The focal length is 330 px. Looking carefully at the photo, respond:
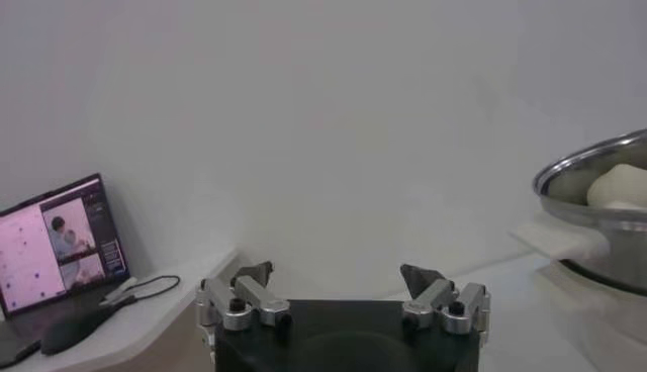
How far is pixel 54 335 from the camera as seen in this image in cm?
48.1

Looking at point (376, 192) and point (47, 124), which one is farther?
point (47, 124)

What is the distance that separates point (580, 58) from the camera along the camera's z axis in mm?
575

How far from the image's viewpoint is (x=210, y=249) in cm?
74.4

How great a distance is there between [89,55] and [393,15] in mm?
639

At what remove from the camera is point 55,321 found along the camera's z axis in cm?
50.1

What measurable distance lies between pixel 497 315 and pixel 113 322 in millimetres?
605

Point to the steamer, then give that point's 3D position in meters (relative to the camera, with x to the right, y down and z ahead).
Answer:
(591,217), at (0.229, 0.026, 0.283)

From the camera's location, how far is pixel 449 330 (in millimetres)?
148

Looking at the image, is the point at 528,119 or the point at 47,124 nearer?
the point at 528,119

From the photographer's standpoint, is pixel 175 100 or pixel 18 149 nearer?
pixel 175 100

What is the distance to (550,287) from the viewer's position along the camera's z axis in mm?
345

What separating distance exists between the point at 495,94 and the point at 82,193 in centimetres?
88.3

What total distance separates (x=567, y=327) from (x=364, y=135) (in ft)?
1.436

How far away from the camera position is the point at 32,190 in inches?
30.88

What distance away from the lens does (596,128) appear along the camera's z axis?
591 mm

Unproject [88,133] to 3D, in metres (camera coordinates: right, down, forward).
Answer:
(-0.531, -0.120, 0.739)

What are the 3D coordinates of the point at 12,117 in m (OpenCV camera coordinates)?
(-0.719, -0.160, 0.759)
